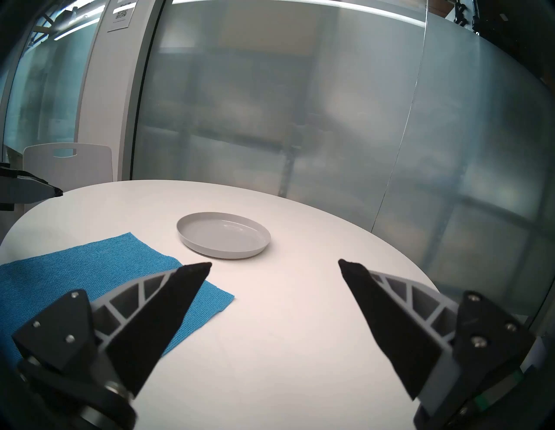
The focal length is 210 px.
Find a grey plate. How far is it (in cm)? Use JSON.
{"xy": [218, 235], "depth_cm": 42.6}
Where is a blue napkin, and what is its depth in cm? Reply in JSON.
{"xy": [95, 267], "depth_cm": 24.2}
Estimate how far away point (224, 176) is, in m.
1.088
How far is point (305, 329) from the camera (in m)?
0.240
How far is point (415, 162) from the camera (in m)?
0.833
